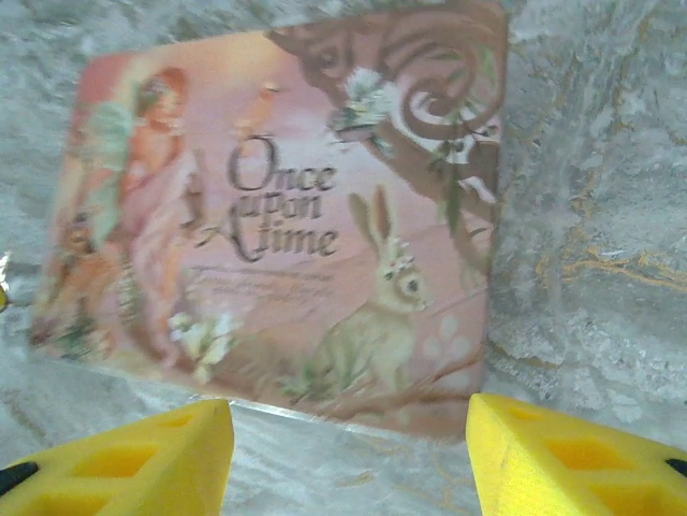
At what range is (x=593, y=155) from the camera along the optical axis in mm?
223

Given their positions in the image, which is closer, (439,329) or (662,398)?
(439,329)

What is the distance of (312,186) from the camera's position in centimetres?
18.6

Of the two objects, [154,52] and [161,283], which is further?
[154,52]

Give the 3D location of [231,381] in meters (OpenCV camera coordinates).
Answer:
(-0.051, 0.055, 0.188)

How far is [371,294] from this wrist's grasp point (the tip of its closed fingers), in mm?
81

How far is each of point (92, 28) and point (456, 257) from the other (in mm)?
416

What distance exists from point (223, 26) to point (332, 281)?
10.27 inches

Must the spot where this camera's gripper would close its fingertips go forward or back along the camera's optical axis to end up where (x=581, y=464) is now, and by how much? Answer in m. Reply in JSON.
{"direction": "back", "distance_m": 0.021}

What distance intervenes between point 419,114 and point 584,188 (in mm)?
112

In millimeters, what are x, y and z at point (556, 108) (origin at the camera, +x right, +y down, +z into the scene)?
(118, -84, 233)

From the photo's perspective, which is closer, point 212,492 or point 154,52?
point 212,492

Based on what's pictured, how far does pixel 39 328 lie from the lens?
0.234 metres

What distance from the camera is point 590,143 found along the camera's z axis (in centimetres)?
22.5

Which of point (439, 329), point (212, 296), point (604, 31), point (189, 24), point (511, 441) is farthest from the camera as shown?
point (189, 24)

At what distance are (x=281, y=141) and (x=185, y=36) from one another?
0.220 metres

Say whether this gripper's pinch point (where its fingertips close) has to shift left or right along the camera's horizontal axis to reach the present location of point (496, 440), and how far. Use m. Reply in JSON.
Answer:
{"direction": "right", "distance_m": 0.027}

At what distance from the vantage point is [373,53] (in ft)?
0.603

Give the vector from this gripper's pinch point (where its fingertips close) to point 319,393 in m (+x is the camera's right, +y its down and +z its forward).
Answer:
(-0.012, 0.021, 0.079)

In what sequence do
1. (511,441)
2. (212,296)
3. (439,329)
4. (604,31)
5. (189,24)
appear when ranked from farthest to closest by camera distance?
(189,24) > (604,31) > (212,296) > (439,329) > (511,441)

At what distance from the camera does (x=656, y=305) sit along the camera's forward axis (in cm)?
20.4

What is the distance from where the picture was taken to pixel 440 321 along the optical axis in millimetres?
160

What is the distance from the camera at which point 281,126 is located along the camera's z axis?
0.643 feet

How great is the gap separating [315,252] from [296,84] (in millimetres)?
81

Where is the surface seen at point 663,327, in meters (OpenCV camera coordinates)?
(0.155, 0.034, 0.202)

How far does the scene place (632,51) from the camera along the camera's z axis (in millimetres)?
223

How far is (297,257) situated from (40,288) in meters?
0.165
